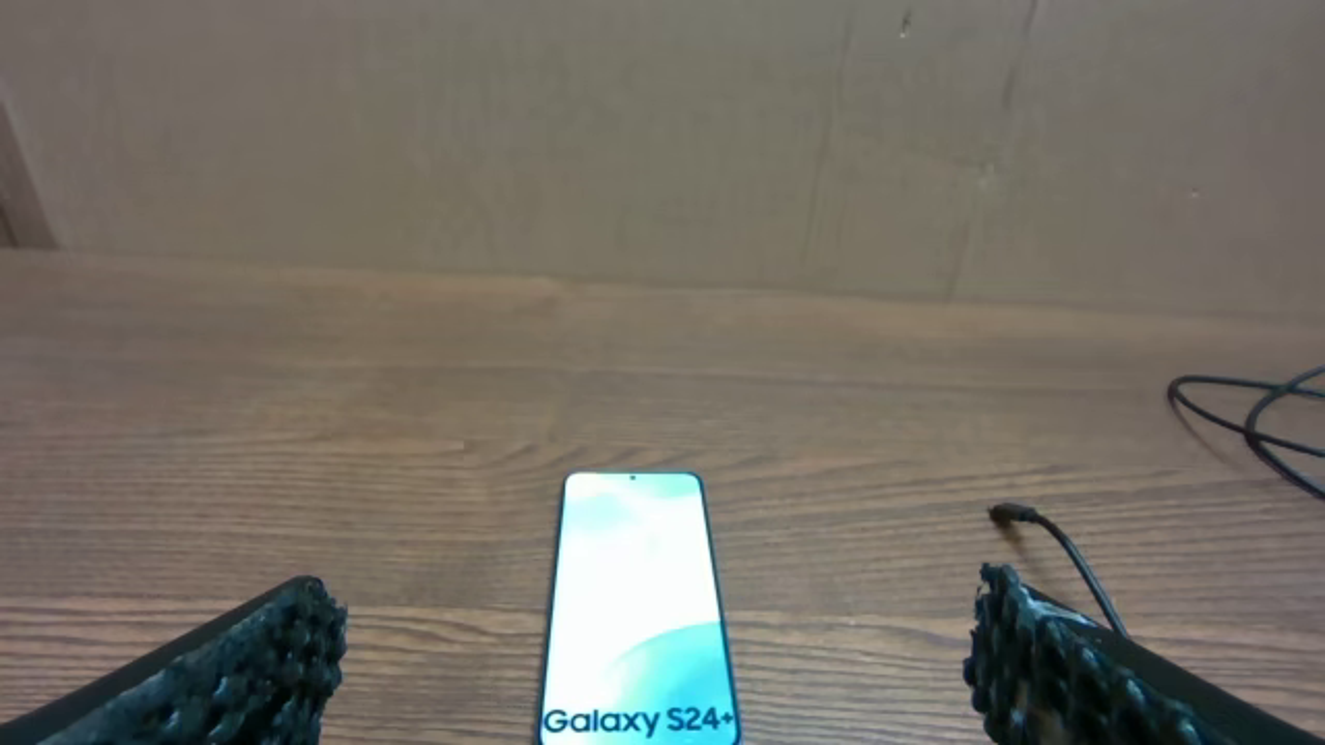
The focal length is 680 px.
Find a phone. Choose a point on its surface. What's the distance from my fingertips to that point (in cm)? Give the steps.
Where the fingertips would meet: pixel (657, 611), depth ≈ 9.5 cm
Phone: pixel (636, 663), depth ≈ 26.8 cm
Ahead = object depth − fingertip depth = 26.8 − 9.5 = 17.3 cm
Right of the fingertips ≈ -1.0 cm
Down from the fingertips ≈ 8.2 cm
Total distance = √(ahead² + right² + down²) = √(17.3² + (-1.0)² + 8.2²) = 19.2 cm
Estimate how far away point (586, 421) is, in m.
0.426
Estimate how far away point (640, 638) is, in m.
0.278
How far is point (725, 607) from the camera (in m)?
0.306
